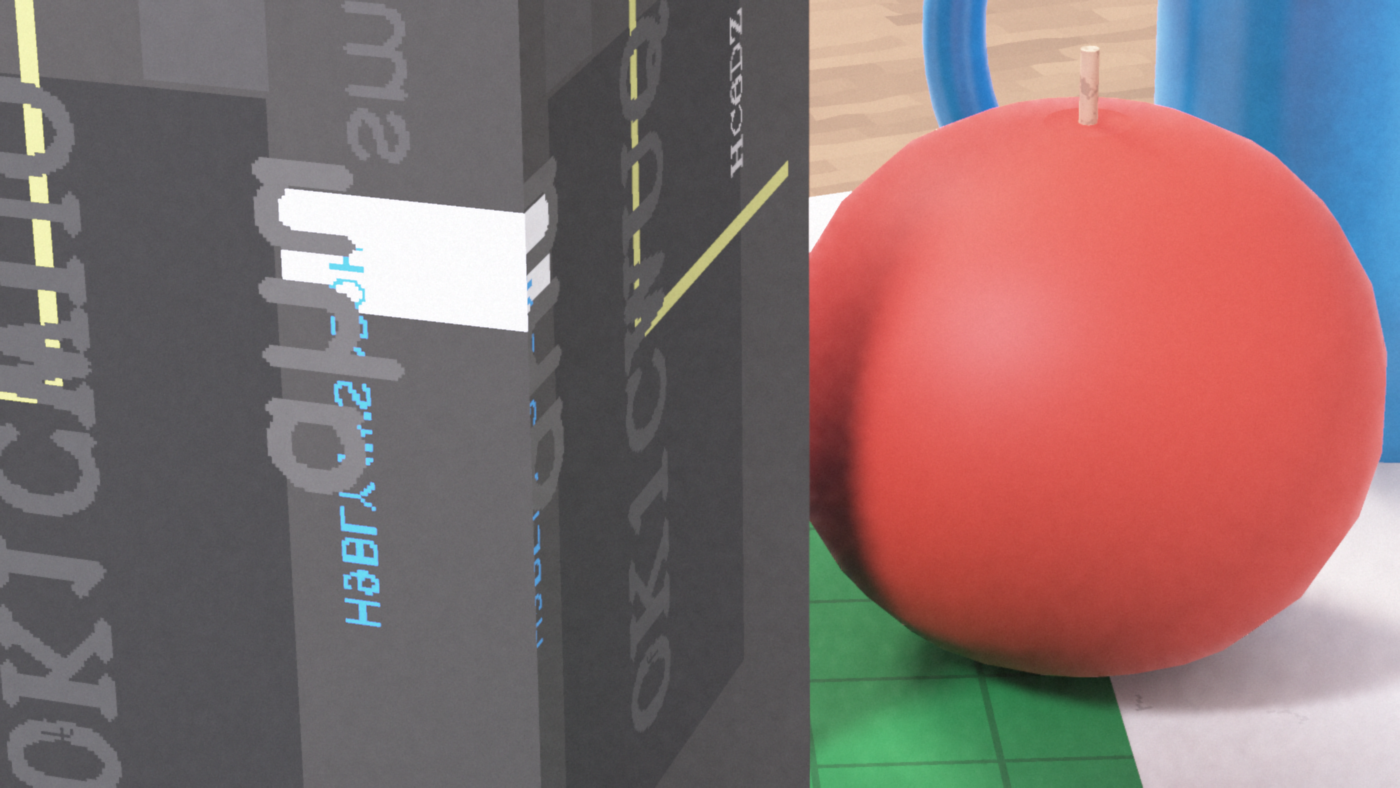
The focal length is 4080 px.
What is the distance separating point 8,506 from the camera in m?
0.303

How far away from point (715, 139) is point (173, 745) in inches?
2.51

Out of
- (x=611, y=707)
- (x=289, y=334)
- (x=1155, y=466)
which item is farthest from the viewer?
(x=1155, y=466)

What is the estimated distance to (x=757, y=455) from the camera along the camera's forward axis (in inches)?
13.52

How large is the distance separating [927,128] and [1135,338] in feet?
7.295

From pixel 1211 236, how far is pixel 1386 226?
0.095m

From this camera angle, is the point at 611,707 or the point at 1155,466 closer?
the point at 611,707

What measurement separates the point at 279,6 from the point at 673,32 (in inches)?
1.52

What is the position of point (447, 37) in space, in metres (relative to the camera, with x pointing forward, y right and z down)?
(0.277, -0.017, -0.024)

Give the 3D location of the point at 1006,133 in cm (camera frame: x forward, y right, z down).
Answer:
(53.9, 4.1, -3.4)

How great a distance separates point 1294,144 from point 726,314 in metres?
0.294

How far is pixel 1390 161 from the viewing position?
604 millimetres

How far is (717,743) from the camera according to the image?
1.120 ft

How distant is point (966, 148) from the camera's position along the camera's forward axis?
537mm

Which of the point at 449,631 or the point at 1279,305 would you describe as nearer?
the point at 449,631

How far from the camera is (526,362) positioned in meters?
0.285

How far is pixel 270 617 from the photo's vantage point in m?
0.300

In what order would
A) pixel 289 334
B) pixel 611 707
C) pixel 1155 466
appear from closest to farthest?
pixel 289 334, pixel 611 707, pixel 1155 466

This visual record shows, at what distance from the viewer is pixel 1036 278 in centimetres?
51.7

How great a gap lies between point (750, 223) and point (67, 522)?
64 mm

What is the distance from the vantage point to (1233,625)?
1.758ft

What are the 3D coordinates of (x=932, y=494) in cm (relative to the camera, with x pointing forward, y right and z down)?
(52.2, 3.0, 1.3)

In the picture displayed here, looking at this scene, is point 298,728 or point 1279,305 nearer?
point 298,728
